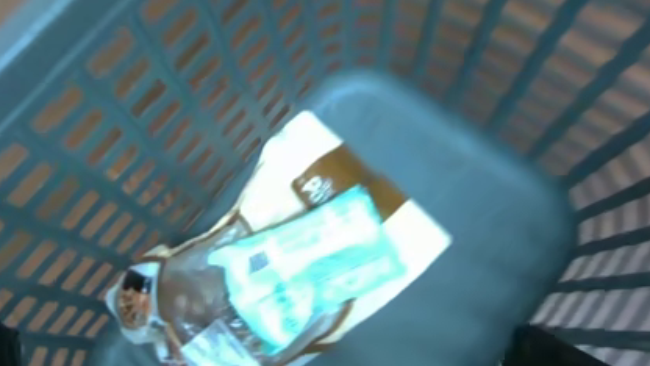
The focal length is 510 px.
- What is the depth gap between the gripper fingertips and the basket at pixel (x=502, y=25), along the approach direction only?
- around 23.5 cm
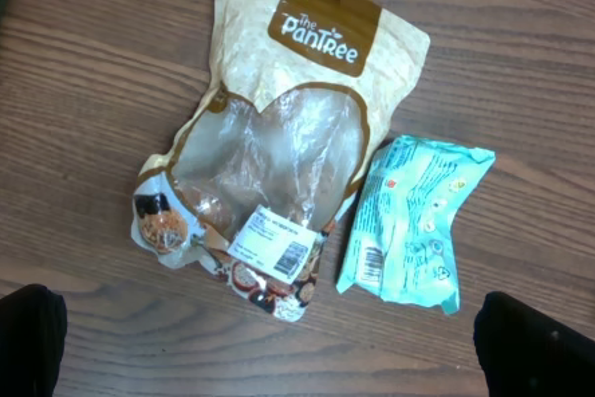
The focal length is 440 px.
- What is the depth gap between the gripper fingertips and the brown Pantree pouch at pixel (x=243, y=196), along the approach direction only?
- around 16.6 cm
